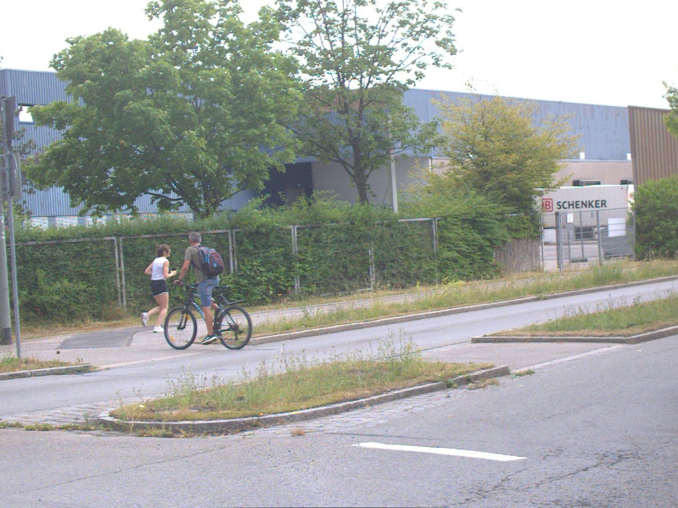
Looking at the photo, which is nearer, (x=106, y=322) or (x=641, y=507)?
(x=641, y=507)

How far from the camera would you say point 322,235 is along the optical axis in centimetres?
3372

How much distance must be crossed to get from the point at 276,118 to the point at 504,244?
9.69 m

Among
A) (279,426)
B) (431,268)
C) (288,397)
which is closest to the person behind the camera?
(279,426)

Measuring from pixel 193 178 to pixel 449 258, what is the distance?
26.2 ft

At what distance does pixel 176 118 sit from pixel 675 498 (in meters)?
23.7

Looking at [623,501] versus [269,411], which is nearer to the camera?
[623,501]

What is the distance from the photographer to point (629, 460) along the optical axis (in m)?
10.1

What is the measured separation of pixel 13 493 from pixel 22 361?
34.6 ft

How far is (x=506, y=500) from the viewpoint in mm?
8693

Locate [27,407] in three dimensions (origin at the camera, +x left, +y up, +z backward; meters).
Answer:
(3.36, -1.65, -15.64)

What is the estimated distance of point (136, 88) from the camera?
106 ft

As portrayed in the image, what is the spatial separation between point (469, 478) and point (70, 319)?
67.6 ft

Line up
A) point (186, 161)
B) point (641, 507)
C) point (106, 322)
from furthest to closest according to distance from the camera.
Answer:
point (186, 161), point (106, 322), point (641, 507)

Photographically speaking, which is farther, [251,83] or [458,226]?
[458,226]

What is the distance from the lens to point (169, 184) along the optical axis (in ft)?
109

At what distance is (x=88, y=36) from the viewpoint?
33566 millimetres

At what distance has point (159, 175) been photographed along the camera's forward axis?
110 feet

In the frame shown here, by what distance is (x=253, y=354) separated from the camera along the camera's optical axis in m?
20.8

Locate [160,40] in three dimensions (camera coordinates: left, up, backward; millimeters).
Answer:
(4285, 5103, -34802)

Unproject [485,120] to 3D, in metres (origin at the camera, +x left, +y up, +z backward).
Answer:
(-4.24, 3.83, -42.04)

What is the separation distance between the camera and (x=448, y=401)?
46.2 feet

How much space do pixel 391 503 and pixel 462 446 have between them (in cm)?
255
